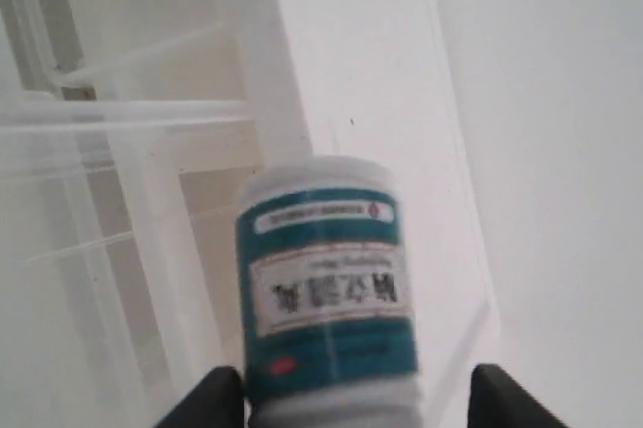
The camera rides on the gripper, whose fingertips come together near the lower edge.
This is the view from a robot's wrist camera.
<question>distance camera the teal-and-white label at x=327, y=283
a) 111 mm
b) 705 mm
c) 205 mm
d) 380 mm</question>
<answer>a) 111 mm</answer>
<question>I'm trying to aim at the bottle at x=329, y=353 — tell me the sideways and up/down shift.</question>
<answer>5 mm to the left, 16 mm up</answer>
<question>What's the left-right separation from the fingertips to the teal-and-white label at x=327, y=283?</question>
<answer>6 mm to the left</answer>
<question>Estimate depth: the bottle at x=329, y=353.
a) 109 mm
b) 60 mm
c) 196 mm
d) 33 mm</question>
<answer>a) 109 mm</answer>
